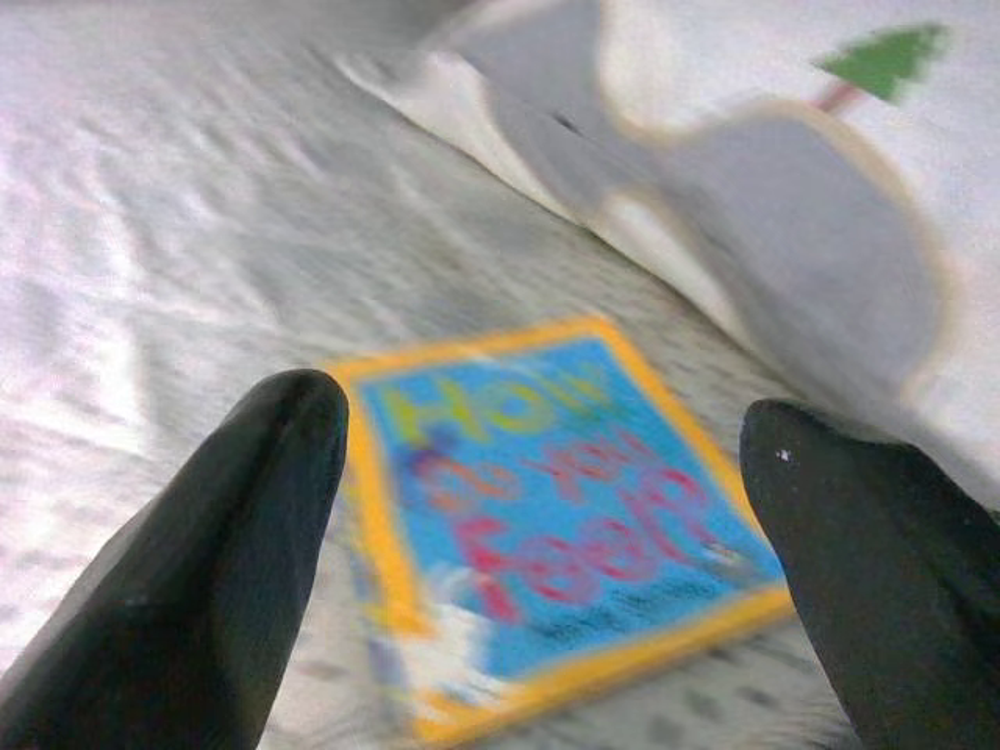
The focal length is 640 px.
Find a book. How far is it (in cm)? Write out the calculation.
Position in the image: (555, 517)
Edge pixels: (353, 572), (707, 434)
Span in pixels = √((707 − 353)² + (572 − 434)²) = 380 px
True span ≈ 16.6 cm
Depth = focal length × true span / span in pixels = 640 × 16.6 / 380 = 28.0 cm
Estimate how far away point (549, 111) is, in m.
0.411
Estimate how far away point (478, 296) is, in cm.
38.7
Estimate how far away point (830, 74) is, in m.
0.282
